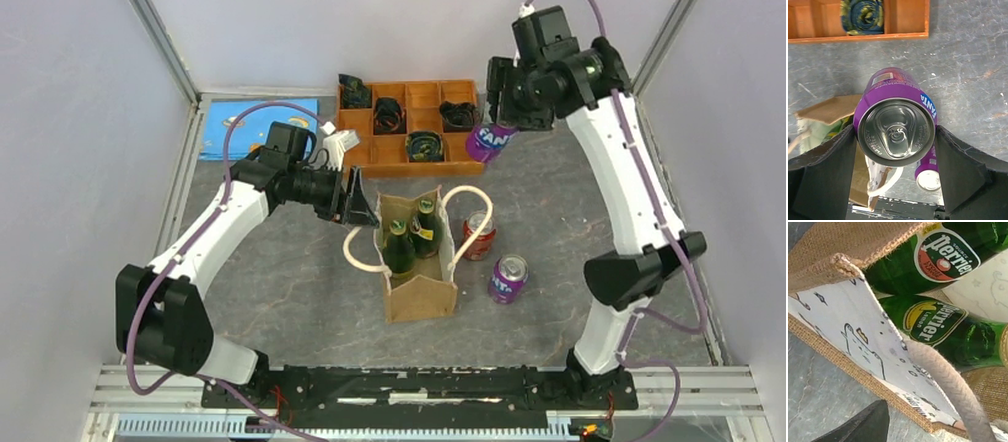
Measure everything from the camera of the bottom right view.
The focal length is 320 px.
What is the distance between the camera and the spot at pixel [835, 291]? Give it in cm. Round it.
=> about 16 centimeters
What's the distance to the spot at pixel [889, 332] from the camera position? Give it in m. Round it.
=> about 0.15 meters
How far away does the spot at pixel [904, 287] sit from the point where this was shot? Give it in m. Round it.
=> about 0.24 meters
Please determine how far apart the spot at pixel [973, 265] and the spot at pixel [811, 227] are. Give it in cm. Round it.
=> about 14 centimeters
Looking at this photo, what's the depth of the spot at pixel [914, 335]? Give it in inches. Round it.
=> about 8 inches
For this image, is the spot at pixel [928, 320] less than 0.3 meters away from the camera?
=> yes
